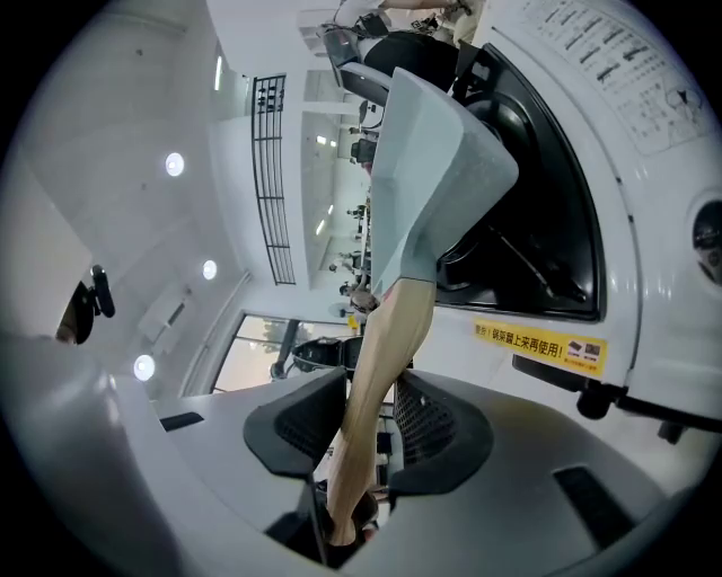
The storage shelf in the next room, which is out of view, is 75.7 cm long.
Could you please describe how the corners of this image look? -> Black, from the fisheye view
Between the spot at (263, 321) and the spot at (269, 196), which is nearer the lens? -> The spot at (269, 196) is in front.
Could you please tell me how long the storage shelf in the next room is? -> The storage shelf in the next room is 75.7 cm long.
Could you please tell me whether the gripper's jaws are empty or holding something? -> The gripper's jaws are holding a tool by its wooden handle.
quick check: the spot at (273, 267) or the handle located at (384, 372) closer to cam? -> The handle located at (384, 372), it seems.
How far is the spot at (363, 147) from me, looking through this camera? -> About 2.70 metres from the camera.
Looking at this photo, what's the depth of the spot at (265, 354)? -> It's about 4.13 metres away.
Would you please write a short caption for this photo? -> A robotic gripper holds a tool with a wooden handle and a grey head beside a white machine in a bright indoor space.
